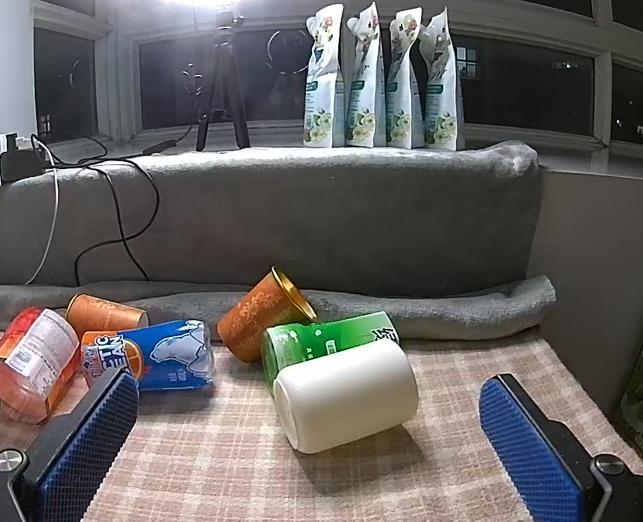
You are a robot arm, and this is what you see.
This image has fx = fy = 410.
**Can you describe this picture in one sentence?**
Several colourful containers and a plain white one lie on a pink checked cloth in front of a grey fabric-covered ledge, with four upright pouches by the windows behind.

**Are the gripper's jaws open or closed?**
Open, with nothing held

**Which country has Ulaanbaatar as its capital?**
Mongolia

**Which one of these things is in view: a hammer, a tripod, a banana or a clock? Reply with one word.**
Tripod

**Which is further into the scene, the spot at column 264, row 112 or the spot at column 145, row 456?**
the spot at column 264, row 112

**Which is farther out, the spot at column 444, row 456 or the spot at column 636, row 142?**
the spot at column 636, row 142

